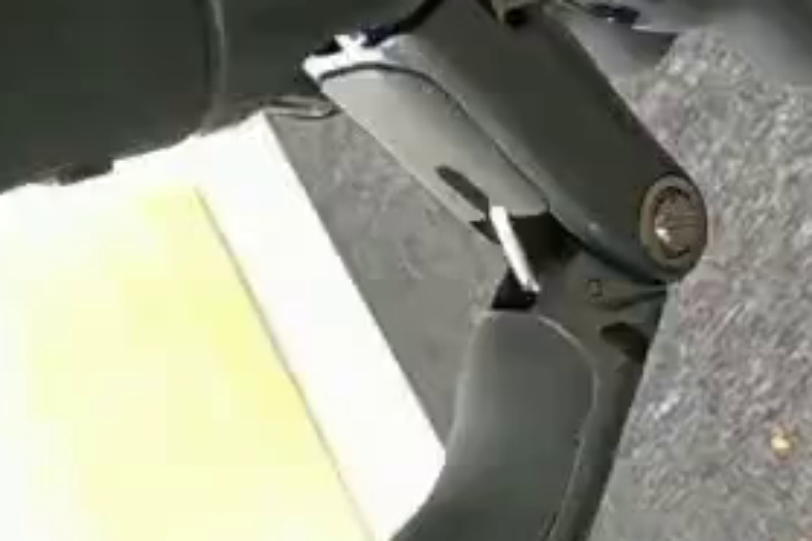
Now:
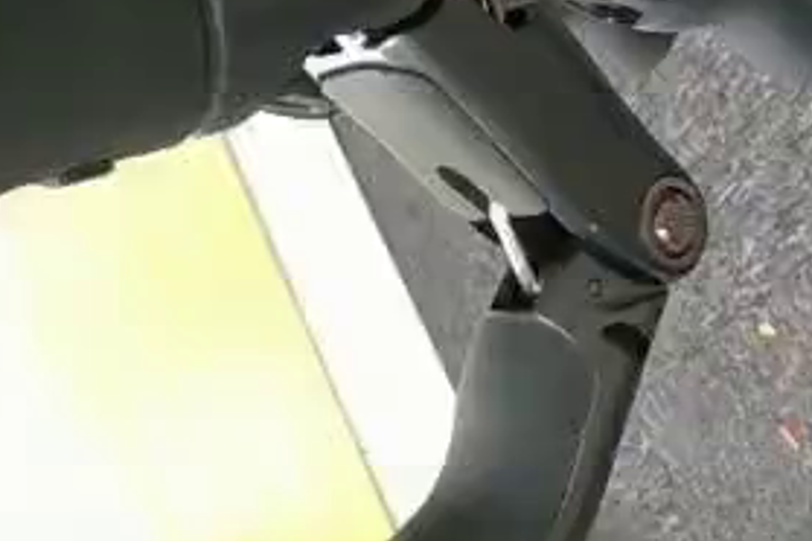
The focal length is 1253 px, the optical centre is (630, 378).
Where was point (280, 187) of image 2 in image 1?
[310, 340]
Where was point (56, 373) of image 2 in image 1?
[103, 533]
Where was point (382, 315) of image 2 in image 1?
[413, 456]
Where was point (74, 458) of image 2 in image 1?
out of view
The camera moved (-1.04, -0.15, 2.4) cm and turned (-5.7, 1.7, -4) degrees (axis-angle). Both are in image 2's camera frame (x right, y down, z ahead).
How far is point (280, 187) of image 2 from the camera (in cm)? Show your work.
Same point in image 1: (310, 340)
Lens distortion: small
With the camera's turn undone = (310, 340) rotated by (5.7, -1.7, 4) degrees = (275, 190)
Parallax in x = 275 − 280 = -5 px, too small to triangulate
Depth ≈ 94.0 cm
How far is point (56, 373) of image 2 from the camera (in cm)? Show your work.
Same point in image 1: (103, 533)
Lens distortion: small
With the camera's turn undone = (103, 533) rotated by (5.7, -1.7, 4) degrees = (57, 370)
Parallax in y = 370 − 373 = -3 px, too small to triangulate
Depth ≈ 86.2 cm
